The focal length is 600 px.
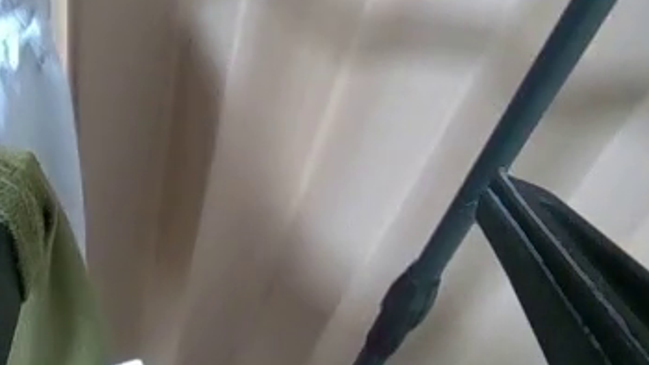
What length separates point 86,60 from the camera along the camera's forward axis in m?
0.723

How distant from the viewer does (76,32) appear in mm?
700

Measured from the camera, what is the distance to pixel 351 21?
648 mm

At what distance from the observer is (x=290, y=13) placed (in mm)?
653

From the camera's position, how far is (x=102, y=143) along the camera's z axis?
0.805 m

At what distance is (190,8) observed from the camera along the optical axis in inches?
26.05

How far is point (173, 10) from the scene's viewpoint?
2.185 feet
